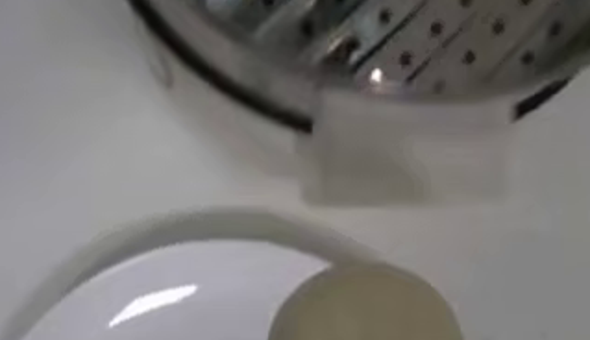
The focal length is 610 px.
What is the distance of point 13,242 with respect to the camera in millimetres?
415

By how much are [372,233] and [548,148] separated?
160mm

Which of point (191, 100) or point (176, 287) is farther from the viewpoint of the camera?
point (191, 100)

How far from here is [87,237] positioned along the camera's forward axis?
421mm

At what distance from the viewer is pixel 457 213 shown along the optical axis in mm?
452

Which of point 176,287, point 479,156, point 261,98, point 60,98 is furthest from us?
point 60,98

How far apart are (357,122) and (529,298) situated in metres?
0.28

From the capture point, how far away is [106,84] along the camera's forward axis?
17.58 inches

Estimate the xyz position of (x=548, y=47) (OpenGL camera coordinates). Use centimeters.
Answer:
(13.5, 6.5, -32.1)

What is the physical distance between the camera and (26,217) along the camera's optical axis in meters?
0.42

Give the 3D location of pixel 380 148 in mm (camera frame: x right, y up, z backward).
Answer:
(35, 8, -249)

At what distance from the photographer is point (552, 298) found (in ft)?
1.46

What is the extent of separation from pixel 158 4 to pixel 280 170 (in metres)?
0.19

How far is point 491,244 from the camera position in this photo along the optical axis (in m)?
0.45

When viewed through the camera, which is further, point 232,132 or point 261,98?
point 232,132

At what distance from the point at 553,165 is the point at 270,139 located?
0.732 ft

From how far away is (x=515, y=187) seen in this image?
1.513 ft

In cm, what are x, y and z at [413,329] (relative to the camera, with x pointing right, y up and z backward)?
(4.3, -5.8, -21.5)

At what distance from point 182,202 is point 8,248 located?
118mm

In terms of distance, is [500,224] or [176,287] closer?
[176,287]

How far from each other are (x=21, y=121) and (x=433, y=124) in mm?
309

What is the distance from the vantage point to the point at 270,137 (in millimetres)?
449

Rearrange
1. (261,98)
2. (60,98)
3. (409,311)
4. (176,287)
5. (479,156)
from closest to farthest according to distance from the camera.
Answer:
(409,311)
(479,156)
(261,98)
(176,287)
(60,98)
